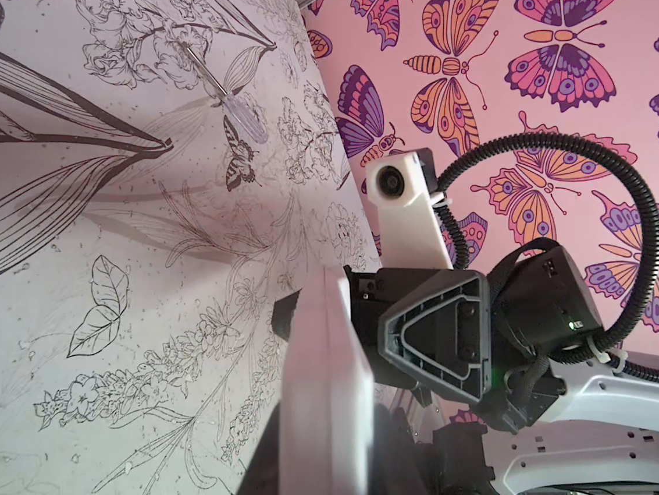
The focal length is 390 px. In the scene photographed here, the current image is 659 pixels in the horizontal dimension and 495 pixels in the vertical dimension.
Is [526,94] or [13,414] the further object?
[526,94]

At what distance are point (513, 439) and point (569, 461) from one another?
0.059 m

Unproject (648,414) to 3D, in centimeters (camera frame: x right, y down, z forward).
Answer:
(26.9, 12.9, 34.7)

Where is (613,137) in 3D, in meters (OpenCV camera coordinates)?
(0.480, -0.176, 0.647)

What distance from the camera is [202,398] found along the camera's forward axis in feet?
1.110

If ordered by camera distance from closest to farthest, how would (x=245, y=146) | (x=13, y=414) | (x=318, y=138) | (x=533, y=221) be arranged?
(x=13, y=414) < (x=245, y=146) < (x=318, y=138) < (x=533, y=221)

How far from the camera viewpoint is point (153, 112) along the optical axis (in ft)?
1.167

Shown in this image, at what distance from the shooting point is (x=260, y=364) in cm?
41.2

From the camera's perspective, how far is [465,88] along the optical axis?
71.5cm

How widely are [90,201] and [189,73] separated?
19.4cm

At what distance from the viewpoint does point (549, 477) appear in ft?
1.530

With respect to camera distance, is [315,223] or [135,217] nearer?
[135,217]

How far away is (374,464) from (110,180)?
11.90 inches

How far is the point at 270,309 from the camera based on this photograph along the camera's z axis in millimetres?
444

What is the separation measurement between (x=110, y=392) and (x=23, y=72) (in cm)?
21.2

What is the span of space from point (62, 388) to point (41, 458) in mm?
34

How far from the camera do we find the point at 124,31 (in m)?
0.344

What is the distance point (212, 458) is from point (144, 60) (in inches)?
13.15

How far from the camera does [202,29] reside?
0.450 m

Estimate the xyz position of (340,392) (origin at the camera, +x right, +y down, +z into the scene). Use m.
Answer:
(0.002, 0.022, 0.069)

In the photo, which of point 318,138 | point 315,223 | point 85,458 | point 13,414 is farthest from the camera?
point 318,138

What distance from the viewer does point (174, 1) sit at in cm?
41.5

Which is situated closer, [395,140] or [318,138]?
[318,138]
